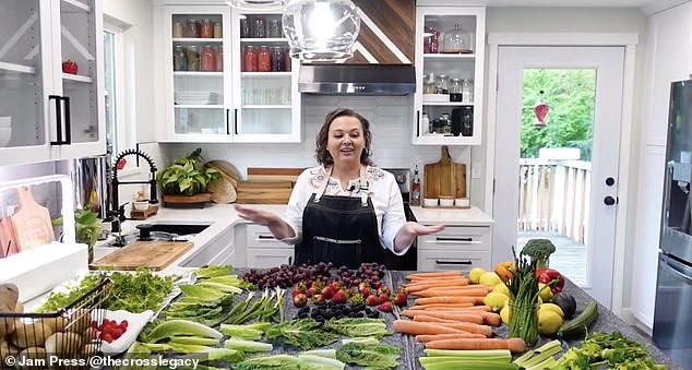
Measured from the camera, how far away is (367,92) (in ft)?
12.7

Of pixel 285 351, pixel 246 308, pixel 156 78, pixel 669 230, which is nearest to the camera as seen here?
pixel 285 351

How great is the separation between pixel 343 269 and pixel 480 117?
7.53 feet

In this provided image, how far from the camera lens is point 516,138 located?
174 inches

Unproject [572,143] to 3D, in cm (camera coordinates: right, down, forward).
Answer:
(181, -33, 447)

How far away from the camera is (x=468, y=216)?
13.1 ft

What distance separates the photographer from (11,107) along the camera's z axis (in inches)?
75.4

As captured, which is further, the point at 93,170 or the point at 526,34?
the point at 526,34

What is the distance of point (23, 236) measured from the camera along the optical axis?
2.21 meters

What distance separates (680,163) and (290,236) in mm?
2334

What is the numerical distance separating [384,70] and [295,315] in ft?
8.32

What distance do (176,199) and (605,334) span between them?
326 cm

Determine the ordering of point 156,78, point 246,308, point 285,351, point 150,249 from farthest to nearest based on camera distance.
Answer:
point 156,78, point 150,249, point 246,308, point 285,351

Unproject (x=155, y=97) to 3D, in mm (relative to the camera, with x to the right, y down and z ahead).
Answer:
(-1416, -649, 4164)

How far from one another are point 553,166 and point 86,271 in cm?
356

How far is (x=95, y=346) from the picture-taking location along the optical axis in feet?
4.64

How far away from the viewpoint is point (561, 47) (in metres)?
4.34

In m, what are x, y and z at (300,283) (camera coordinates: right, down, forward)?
(-0.16, 0.35, 2.01)

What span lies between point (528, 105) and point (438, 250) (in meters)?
1.46

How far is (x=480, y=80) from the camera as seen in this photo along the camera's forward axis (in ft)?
13.4

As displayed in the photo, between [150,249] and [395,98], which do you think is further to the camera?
[395,98]

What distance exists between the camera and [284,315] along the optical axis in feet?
5.91

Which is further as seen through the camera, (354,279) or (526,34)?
(526,34)
